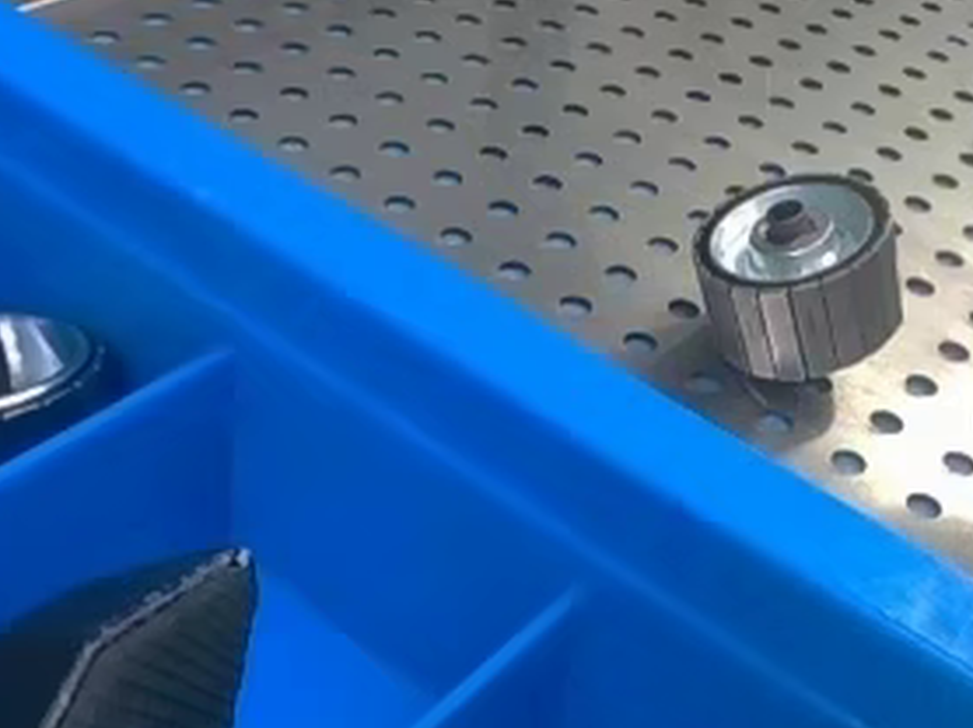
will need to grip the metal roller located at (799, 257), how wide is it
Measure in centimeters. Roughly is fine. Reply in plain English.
Maybe 3 centimetres.
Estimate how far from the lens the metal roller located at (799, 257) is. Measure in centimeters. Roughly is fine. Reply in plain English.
24 centimetres from the camera.
